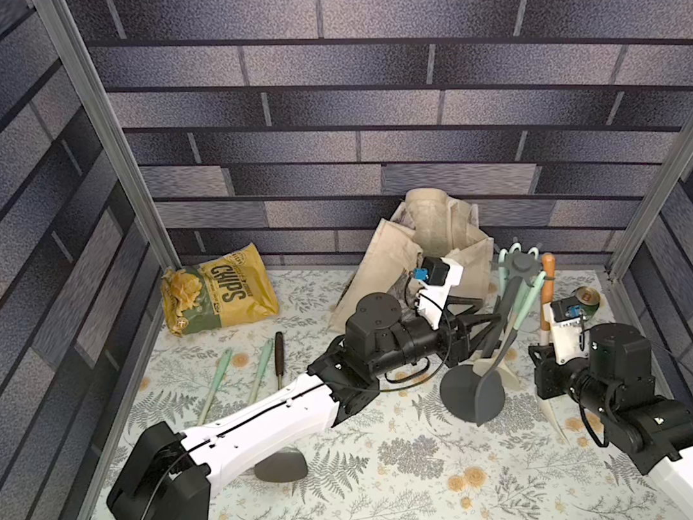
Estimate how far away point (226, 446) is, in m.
0.471
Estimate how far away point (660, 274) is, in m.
1.093
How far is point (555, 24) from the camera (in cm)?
83.0
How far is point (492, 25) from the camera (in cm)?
83.0
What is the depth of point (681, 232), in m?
1.020
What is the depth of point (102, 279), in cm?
95.6
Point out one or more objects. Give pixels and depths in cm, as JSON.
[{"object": "yellow green chips bag", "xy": [237, 286], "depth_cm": 109.7}]
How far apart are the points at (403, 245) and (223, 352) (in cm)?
48.3
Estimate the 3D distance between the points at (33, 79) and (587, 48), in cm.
96.5
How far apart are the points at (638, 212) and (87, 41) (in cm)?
121.2
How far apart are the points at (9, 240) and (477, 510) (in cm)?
89.1
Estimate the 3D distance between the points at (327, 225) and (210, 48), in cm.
45.4
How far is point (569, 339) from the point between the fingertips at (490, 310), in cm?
11.7
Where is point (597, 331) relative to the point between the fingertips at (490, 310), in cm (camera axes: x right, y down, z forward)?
11.1, 2.7, -9.9
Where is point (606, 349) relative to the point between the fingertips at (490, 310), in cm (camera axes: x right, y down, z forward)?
10.9, 4.8, -12.3
